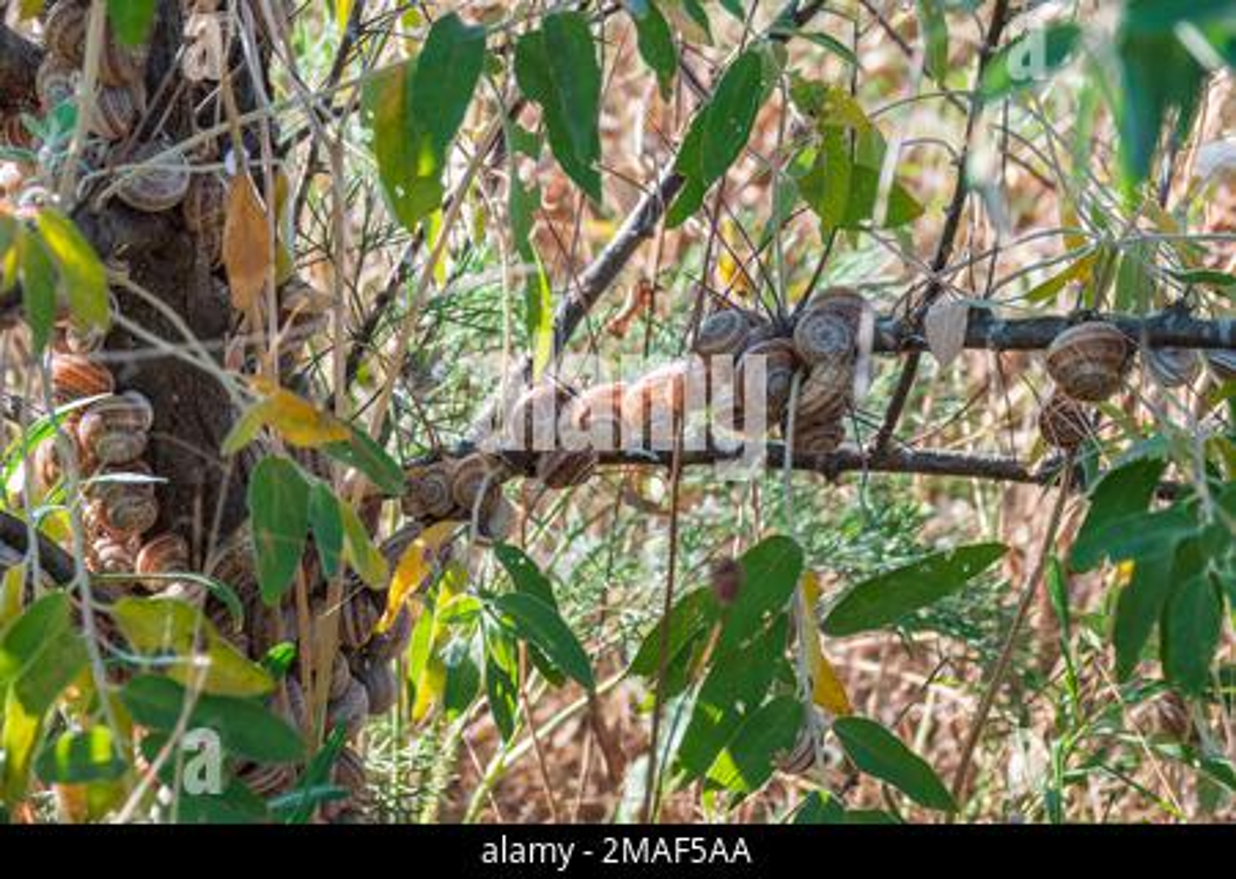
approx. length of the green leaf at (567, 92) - 4 cm
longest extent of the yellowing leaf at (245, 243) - 3 cm
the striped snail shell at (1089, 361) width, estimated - 2 cm
